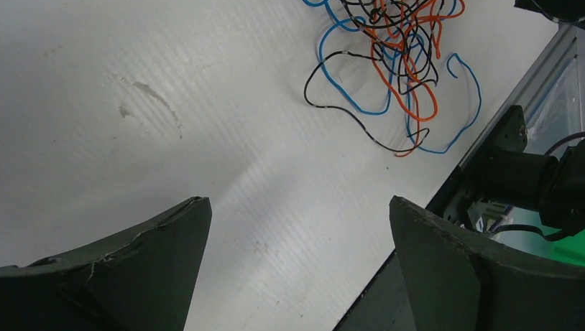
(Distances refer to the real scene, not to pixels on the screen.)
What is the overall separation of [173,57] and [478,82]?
0.31 metres

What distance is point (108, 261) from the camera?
7.5 centimetres

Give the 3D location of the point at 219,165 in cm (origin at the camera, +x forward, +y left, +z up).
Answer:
(18.4, 4.3, 0.0)

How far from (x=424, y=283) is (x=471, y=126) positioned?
0.927 ft

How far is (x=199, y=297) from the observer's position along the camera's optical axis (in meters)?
0.19

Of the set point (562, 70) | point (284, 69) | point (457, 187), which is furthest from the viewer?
point (562, 70)

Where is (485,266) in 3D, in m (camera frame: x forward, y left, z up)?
(0.071, -0.045, -0.024)

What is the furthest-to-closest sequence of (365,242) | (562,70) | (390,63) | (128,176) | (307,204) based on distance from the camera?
1. (562,70)
2. (365,242)
3. (390,63)
4. (307,204)
5. (128,176)

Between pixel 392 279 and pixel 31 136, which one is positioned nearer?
pixel 31 136

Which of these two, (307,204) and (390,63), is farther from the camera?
(390,63)

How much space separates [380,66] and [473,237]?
0.590 ft

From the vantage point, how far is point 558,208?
284 mm

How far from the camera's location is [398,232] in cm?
13.4

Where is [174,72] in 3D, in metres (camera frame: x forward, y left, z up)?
(0.162, 0.061, 0.048)

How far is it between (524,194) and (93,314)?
1.232ft

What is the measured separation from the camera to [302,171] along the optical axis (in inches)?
8.57

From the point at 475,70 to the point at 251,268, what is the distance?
29.5cm

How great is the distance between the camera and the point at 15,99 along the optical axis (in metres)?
0.13

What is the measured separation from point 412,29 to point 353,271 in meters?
0.21

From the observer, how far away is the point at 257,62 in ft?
0.61

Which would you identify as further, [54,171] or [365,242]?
[365,242]

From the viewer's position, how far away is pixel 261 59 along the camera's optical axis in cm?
18.7

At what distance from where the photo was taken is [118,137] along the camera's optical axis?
0.504ft
